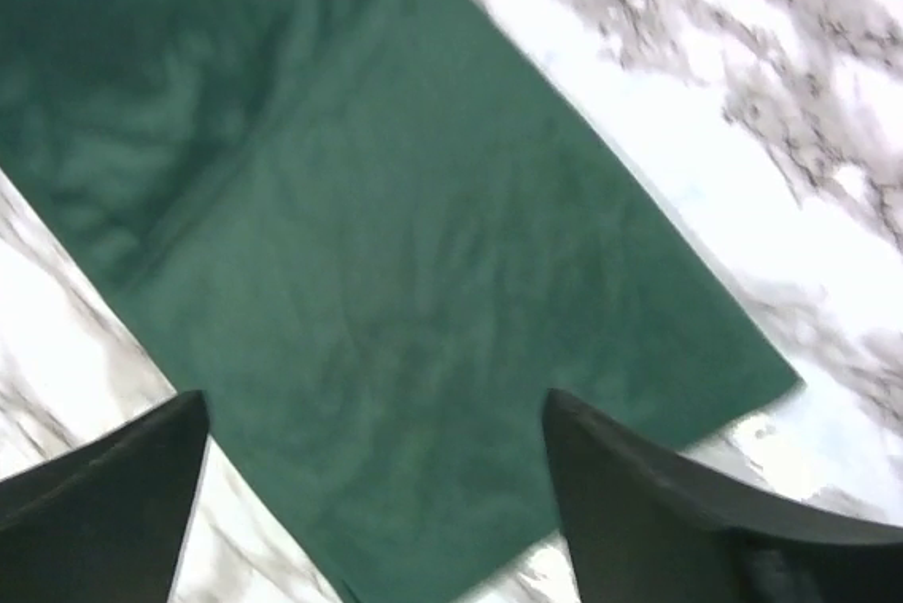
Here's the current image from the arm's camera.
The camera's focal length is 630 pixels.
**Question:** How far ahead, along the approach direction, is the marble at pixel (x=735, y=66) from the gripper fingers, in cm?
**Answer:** 15.1

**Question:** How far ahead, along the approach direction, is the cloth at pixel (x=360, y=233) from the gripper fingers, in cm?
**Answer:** 14.2

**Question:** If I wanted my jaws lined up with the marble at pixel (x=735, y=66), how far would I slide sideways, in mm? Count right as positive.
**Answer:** 139

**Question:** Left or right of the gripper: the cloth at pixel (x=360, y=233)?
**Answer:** left

